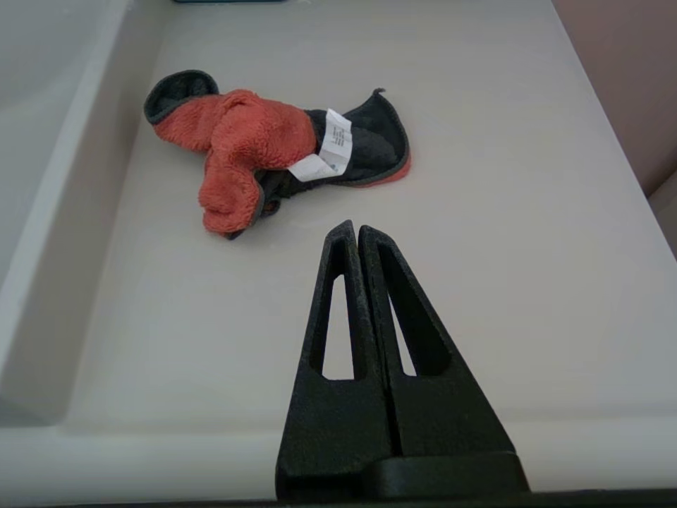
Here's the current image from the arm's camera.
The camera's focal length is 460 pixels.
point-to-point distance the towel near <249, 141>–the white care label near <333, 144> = 6.2 cm
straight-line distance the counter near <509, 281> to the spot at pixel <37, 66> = 42.2 cm
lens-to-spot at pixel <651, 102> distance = 57.7 cm
